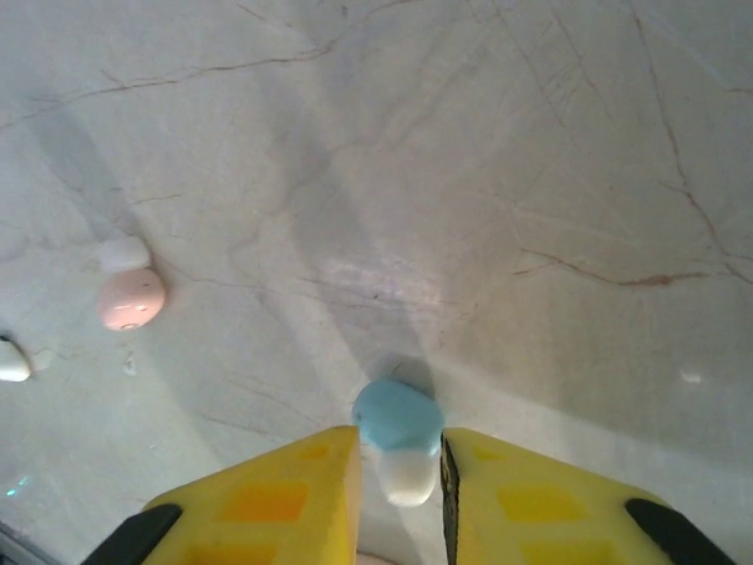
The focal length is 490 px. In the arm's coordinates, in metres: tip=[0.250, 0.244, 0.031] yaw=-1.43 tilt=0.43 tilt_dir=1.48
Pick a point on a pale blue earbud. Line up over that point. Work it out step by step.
Pale blue earbud: pixel (396, 416)
Where the gripper would land: (438, 390)
Offset right in the image ≈ -0.009 m
Offset up in the image ≈ -0.006 m
Image right, in the arm's axes = (cos(yaw), sin(yaw)) = (cos(-1.43), sin(-1.43)) = (0.140, -0.990)
Image up, in the arm's axes = (-sin(yaw), cos(yaw)) = (0.990, 0.140)
Move = offset right × image right + offset up × image up = -0.009 × (0.140, -0.990) + (-0.006) × (0.990, 0.140) = (-0.007, 0.008) m
Target = tip + move = (0.250, 0.244) + (-0.007, 0.008) = (0.243, 0.252) m
Length of the move = √((-0.007)² + 0.008²) = 0.011 m
Lined up before the move (within 0.02 m)? 0.011 < 0.02, so yes
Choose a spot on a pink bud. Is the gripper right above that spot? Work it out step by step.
Pink bud: pixel (130, 298)
Where the gripper would land: (438, 390)
Offset right in the image ≈ -0.084 m
Offset up in the image ≈ 0.013 m
Image right, in the arm's axes = (cos(yaw), sin(yaw)) = (cos(-1.43), sin(-1.43)) = (0.140, -0.990)
Image up, in the arm's axes = (-sin(yaw), cos(yaw)) = (0.990, 0.140)
Move = offset right × image right + offset up × image up = -0.084 × (0.140, -0.990) + 0.013 × (0.990, 0.140) = (0.001, 0.085) m
Target = tip + move = (0.250, 0.244) + (0.001, 0.085) = (0.251, 0.329) m
Length of the move = √(0.001² + 0.085²) = 0.085 m
Lined up (within 0.02 m)? 0.085 ≥ 0.02, so no
